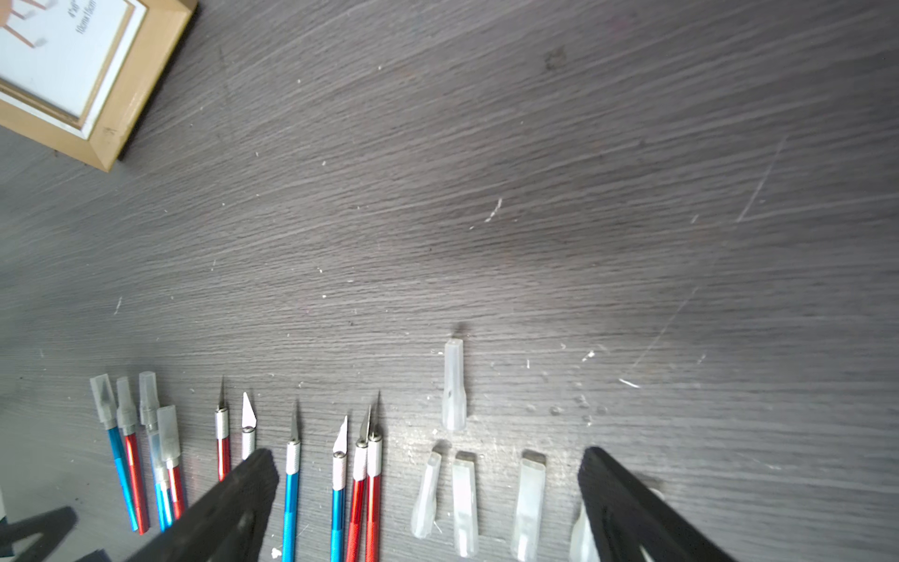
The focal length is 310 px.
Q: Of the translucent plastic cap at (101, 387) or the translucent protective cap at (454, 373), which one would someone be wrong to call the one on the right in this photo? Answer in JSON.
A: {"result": "the translucent plastic cap"}
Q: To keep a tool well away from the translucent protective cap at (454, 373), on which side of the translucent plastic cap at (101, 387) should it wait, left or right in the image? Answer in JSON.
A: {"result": "left"}
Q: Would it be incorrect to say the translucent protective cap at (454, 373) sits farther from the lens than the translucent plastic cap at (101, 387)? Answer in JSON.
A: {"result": "yes"}
